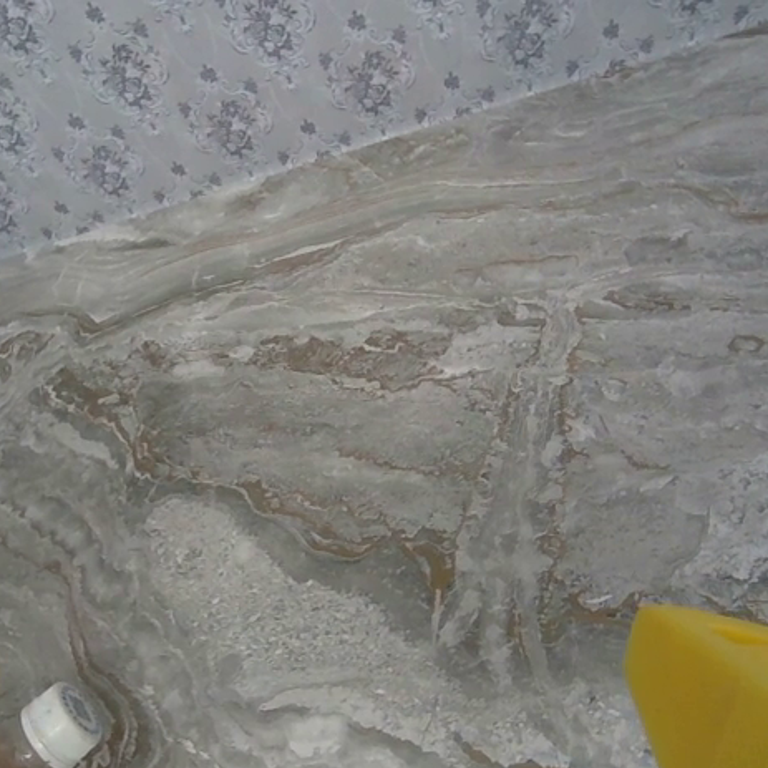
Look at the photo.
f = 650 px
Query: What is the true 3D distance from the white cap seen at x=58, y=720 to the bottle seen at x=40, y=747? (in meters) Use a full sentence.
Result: Taking depth into account, the white cap seen at x=58, y=720 and the bottle seen at x=40, y=747 are 0.011 meters apart.
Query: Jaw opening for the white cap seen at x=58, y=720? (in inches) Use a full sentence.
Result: The width across the white cap seen at x=58, y=720 works out to 1.1 inches.
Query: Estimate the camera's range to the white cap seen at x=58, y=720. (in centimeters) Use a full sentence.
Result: The range from the camera to the white cap seen at x=58, y=720 is 24.9 centimeters.
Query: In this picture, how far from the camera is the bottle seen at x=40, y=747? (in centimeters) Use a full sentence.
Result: The bottle seen at x=40, y=747 sits 24.6 centimeters from the camera.
